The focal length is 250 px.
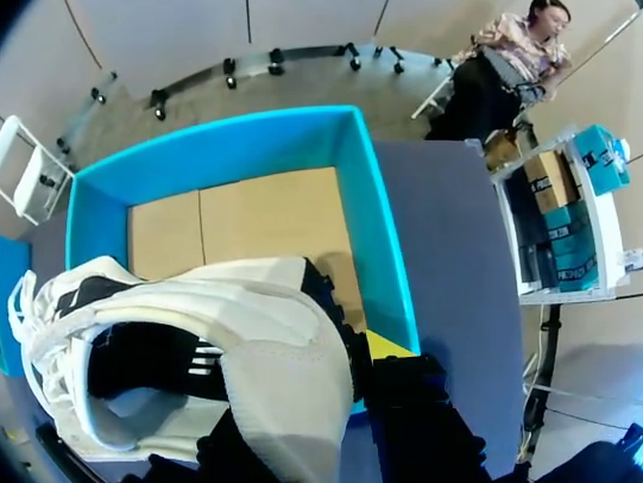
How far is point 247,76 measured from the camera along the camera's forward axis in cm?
131.5

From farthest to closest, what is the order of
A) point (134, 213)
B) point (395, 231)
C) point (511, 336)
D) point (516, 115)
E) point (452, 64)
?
point (452, 64) > point (516, 115) > point (511, 336) > point (134, 213) > point (395, 231)

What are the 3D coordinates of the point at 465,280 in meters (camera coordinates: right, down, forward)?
(0.239, 0.066, 0.366)

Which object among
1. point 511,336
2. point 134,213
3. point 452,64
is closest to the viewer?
point 134,213

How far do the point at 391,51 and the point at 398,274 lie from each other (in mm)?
2048

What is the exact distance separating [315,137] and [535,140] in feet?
7.527

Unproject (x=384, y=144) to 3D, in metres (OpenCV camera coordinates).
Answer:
(0.106, -0.167, 0.399)

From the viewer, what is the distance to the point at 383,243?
0.234m

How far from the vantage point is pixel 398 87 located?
142.3 centimetres

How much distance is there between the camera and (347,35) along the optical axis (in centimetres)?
122.7

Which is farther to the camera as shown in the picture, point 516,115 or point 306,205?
point 516,115

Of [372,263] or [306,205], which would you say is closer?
[372,263]

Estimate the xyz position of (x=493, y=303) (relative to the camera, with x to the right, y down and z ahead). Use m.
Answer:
(0.307, 0.114, 0.363)

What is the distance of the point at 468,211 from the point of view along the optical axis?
0.393 meters

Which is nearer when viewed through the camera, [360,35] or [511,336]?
[511,336]

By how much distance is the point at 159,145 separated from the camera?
219 mm

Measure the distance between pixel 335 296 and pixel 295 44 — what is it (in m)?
1.622

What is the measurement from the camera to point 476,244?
0.382 m

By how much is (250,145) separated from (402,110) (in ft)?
4.764

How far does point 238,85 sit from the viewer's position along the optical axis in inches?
51.04

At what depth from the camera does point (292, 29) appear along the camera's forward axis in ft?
3.618

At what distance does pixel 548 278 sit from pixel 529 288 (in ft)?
0.563

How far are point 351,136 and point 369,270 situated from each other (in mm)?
158
